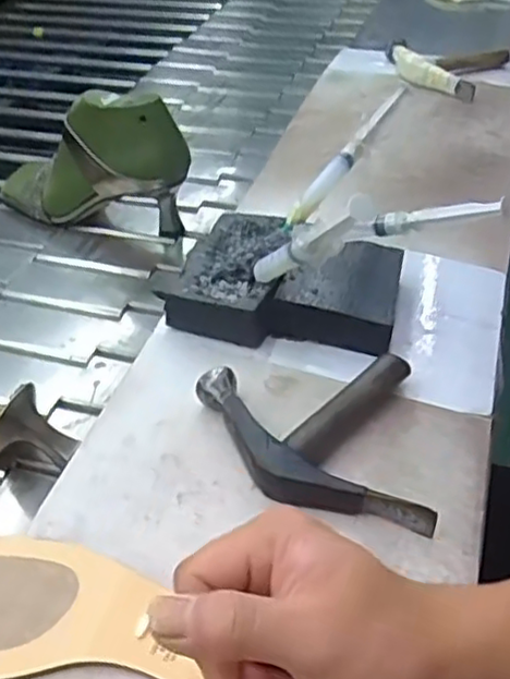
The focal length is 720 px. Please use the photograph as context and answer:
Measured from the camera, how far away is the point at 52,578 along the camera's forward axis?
15.11 inches

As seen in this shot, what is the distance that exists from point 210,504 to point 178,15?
3.901 feet

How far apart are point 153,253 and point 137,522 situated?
1.355ft

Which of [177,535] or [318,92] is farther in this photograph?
[318,92]

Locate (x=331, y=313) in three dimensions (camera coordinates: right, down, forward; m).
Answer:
(0.054, -0.018, 0.510)

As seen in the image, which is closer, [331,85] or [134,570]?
[134,570]

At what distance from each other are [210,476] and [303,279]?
17.1 cm

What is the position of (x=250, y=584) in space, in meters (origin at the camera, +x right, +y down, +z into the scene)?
(-0.002, 0.100, 0.289)

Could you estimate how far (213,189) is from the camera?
0.828m

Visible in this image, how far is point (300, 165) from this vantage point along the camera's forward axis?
75.0cm

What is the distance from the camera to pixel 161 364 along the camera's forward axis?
0.519 meters

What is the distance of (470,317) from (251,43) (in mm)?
848

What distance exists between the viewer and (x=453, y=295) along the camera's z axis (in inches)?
22.52

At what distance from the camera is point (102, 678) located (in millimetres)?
343

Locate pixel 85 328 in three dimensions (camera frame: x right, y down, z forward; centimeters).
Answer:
(-14.9, -0.9, 64.0)

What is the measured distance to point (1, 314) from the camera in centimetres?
66.4

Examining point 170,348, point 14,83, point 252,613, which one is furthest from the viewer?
point 14,83

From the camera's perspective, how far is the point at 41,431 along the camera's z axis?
1.644 ft

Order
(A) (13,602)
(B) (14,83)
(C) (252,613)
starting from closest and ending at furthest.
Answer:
(C) (252,613), (A) (13,602), (B) (14,83)

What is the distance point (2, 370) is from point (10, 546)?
23.7cm

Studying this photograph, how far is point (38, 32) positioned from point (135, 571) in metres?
1.203

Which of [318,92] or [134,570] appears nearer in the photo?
[134,570]

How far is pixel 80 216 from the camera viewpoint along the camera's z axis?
77.7 cm
